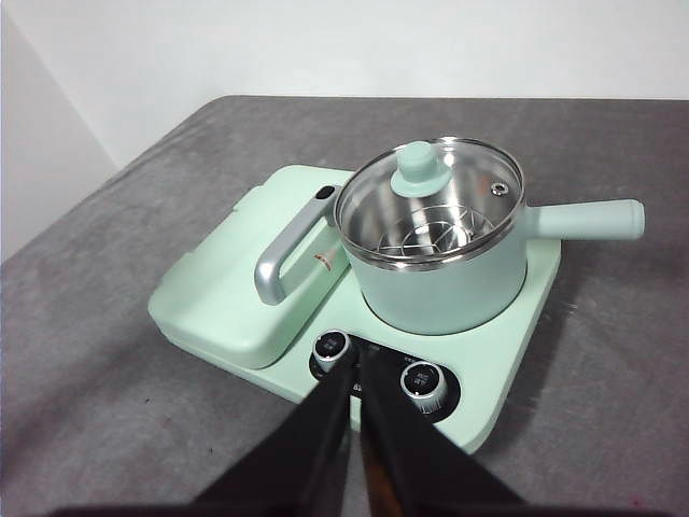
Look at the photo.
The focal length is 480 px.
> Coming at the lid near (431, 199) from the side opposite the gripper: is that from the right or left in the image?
Right.
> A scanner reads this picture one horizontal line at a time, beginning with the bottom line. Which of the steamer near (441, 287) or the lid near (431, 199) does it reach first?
The steamer.
